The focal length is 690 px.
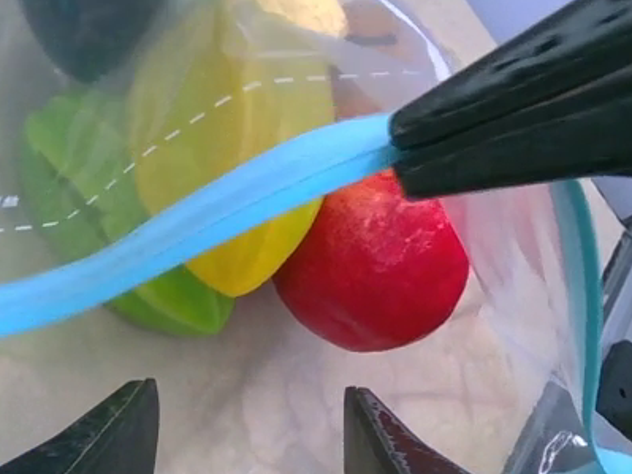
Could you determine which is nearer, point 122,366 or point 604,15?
point 604,15

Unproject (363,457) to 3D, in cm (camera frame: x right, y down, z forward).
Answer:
(0.8, 3.6, 11.0)

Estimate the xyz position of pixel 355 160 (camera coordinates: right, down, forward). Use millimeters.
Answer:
(5, -10, 97)

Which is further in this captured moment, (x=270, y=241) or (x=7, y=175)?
(x=7, y=175)

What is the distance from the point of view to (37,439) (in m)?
0.217

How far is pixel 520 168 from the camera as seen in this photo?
0.082 m

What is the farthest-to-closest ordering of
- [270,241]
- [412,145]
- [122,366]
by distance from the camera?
[122,366]
[270,241]
[412,145]

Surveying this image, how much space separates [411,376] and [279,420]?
0.289 ft

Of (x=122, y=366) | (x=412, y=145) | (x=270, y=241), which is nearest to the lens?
(x=412, y=145)

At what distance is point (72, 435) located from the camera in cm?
10.6

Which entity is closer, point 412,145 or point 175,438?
point 412,145

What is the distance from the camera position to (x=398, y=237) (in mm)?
224

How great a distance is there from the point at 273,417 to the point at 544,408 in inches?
7.74

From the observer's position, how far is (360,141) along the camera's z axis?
0.098 metres

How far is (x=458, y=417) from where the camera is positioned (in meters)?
0.351

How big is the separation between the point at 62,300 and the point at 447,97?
0.229ft

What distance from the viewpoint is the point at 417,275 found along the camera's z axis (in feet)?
0.741

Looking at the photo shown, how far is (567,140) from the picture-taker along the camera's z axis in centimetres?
7.8

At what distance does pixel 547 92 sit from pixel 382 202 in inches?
5.81

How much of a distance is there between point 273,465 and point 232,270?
10.6cm

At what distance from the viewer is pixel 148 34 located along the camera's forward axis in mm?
209

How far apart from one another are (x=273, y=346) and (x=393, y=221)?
0.098 metres

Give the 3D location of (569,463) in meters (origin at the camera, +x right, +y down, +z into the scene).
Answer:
(0.143, 0.129, 0.385)
